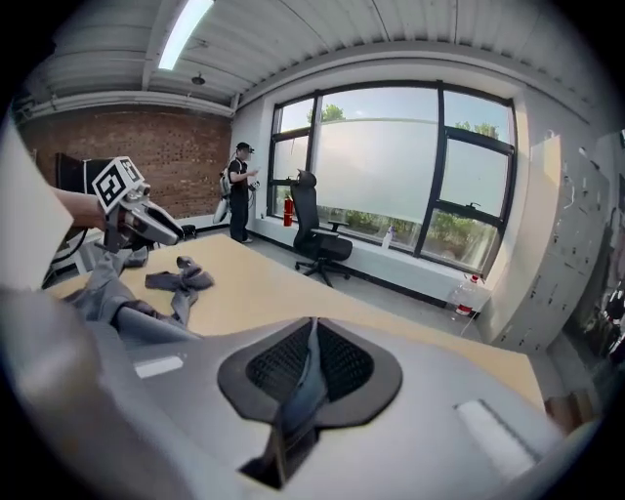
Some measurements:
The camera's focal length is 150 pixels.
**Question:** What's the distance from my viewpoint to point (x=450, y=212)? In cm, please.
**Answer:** About 123.9 cm from the camera.

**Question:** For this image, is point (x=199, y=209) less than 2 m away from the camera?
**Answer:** Nope.

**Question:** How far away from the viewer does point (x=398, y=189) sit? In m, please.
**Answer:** It's 1.512 m away.

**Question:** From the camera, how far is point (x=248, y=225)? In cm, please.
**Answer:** Roughly 272.2 cm from the viewpoint.

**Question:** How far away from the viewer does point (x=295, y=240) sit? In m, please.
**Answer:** The depth is 1.449 m.

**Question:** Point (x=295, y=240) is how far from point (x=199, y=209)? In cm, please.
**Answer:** 247.9 cm or so.

